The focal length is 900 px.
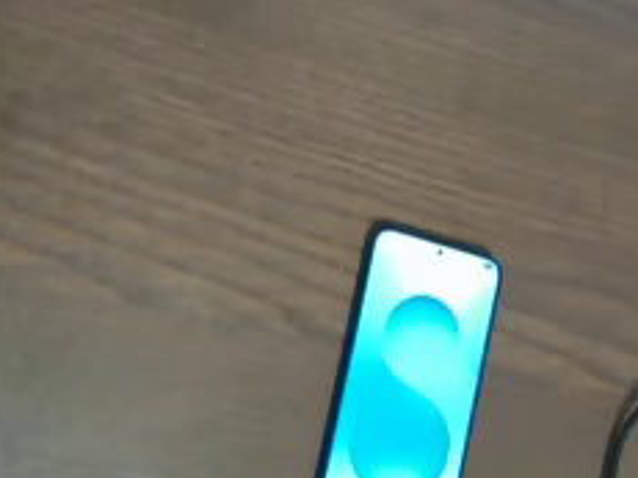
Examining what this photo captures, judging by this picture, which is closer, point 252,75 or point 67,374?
point 67,374

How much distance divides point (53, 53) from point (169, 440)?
18.3cm

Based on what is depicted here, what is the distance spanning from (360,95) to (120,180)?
133 millimetres

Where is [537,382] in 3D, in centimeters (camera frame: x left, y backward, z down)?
(-11.1, -50.1, 7.7)

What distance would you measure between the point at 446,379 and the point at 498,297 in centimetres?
5.7

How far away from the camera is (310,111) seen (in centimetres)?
45.5

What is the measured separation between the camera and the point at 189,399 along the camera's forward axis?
410 millimetres

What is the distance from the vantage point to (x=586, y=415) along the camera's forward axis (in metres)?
0.51

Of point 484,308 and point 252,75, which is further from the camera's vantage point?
point 484,308

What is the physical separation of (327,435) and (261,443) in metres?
0.04

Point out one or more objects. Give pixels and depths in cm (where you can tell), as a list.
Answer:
- phone (412, 393): 45.7 cm
- thin black cable (620, 437)

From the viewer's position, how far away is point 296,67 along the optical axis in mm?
454

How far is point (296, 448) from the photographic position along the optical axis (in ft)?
1.42

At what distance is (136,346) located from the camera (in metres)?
0.40

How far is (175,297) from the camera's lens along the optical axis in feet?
1.35

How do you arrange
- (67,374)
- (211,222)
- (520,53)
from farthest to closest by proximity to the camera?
(520,53) → (211,222) → (67,374)

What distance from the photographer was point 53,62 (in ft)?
1.30

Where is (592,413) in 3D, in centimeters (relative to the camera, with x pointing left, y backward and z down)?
(-14.2, -51.5, 9.5)
